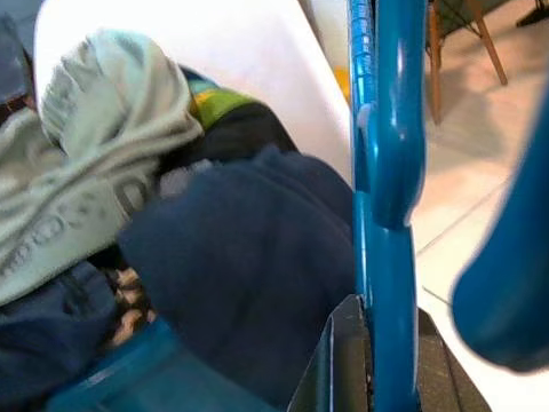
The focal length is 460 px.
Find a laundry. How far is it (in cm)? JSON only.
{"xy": [246, 276], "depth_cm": 21.6}
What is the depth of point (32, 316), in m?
0.181
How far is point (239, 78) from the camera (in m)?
0.417
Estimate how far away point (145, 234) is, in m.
0.210
